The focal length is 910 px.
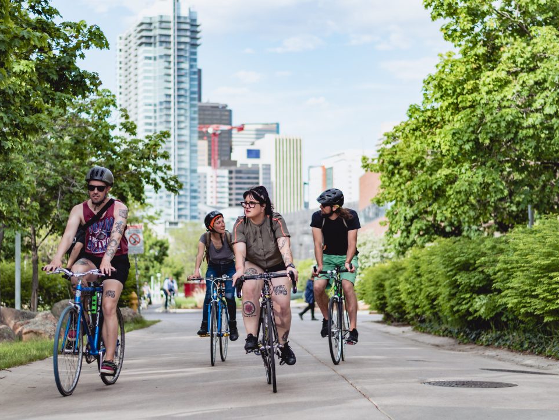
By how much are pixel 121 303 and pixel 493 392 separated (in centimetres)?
2202

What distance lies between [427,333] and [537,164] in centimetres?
770

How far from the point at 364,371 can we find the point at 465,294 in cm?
579

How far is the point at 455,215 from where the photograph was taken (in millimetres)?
29411

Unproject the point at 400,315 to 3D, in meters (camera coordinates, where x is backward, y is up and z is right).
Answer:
(-24.39, -2.82, 3.23)

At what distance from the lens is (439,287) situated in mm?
16762

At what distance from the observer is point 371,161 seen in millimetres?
41094

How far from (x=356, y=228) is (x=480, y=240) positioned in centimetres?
586

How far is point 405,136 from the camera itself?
32.9m

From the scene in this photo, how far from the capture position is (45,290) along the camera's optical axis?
1214 inches

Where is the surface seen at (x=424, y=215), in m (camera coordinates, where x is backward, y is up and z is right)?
(-36.18, -0.22, 5.75)

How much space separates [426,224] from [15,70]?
80.4 ft

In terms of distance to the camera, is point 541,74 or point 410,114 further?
point 410,114

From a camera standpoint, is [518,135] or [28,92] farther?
[518,135]

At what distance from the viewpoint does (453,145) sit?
23534 mm

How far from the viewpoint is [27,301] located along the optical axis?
30431 millimetres

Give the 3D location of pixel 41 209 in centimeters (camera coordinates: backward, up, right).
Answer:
(-2475, 2, -649)

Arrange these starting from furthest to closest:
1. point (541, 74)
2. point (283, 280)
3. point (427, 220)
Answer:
point (427, 220) > point (541, 74) > point (283, 280)

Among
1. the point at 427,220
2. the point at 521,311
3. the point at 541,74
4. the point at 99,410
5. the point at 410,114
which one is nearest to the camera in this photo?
the point at 99,410

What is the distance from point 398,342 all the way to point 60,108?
24.3 feet

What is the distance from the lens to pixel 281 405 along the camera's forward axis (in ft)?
23.5

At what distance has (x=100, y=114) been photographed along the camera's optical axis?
24.2 metres

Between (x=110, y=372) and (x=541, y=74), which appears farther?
(x=541, y=74)
